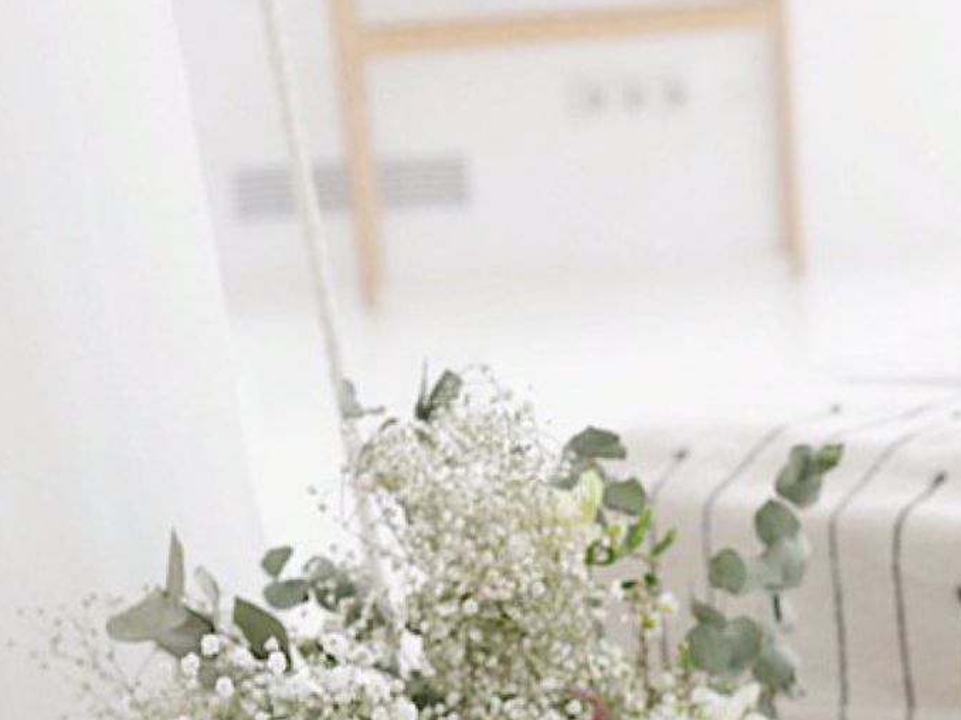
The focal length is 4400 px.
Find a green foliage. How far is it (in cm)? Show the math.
Position in the image: (764, 584)
Opposite edges: (730, 686), (811, 444)
Span in pixels = sqrt((811 - 730)^2 + (686 - 444)^2) = 255 px
Real span: about 15.7 cm
Distance from the camera = focal length * real span / span in pixels = 4400 * 15.7 / 255 = 270.9 cm
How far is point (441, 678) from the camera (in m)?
2.566
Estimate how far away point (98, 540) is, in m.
2.759
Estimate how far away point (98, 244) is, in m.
2.737
